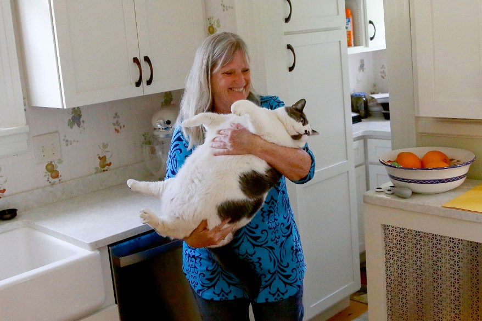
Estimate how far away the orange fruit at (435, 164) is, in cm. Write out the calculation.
Edge pixels: (424, 166), (449, 164)
Real span ≈ 8.8 cm
Span in pixels = √((449 − 424)² + (166 − 164)²) = 25 px
Focal length ≈ 530 px
Distance from the camera = focal length × real span ÷ span in pixels = 530 × 8.8 ÷ 25 = 186.6 cm
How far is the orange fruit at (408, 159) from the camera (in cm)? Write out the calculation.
Edge pixels: (395, 161), (421, 163)
Real span ≈ 9.4 cm
Span in pixels = √((421 − 395)² + (163 − 161)²) = 26 px
Distance from the camera = focal length × real span ÷ span in pixels = 530 × 9.4 ÷ 26 = 191.6 cm
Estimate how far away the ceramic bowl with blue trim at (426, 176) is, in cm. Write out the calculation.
Edge pixels: (378, 160), (474, 160)
Real span ≈ 33.6 cm
Span in pixels = 474 − 378 = 96 px
Distance from the camera = focal length × real span ÷ span in pixels = 530 × 33.6 ÷ 96 = 185.5 cm
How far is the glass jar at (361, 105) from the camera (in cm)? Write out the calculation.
Edge pixels: (359, 92), (362, 118)
Real span ≈ 19.3 cm
Span in pixels = √((362 − 359)² + (118 − 92)²) = 26 px
Distance from the camera = focal length × real span ÷ span in pixels = 530 × 19.3 ÷ 26 = 393.4 cm
